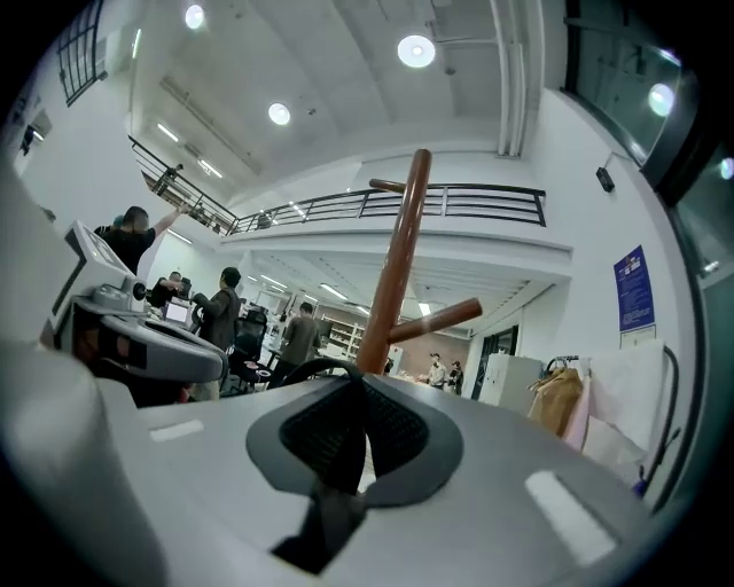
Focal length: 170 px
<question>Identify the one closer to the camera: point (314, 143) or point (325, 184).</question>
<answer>point (314, 143)</answer>
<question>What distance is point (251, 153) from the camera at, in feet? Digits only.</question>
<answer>13.7</answer>
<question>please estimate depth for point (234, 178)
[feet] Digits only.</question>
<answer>17.9</answer>
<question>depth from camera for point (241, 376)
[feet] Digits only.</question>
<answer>5.6</answer>
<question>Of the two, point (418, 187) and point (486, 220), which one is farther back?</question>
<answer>point (486, 220)</answer>
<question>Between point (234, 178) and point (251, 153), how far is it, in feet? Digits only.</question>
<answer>7.1</answer>
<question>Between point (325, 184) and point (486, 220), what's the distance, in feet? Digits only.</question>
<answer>14.7</answer>
